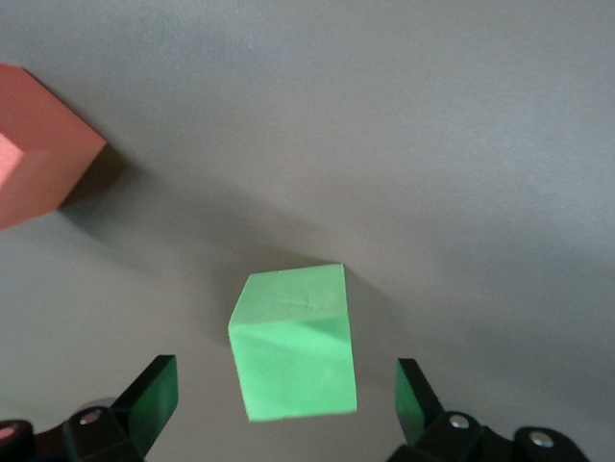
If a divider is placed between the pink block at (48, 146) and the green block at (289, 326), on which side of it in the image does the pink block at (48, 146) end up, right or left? left
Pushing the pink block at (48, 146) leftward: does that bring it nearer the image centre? no
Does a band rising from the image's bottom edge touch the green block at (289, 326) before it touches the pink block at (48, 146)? yes
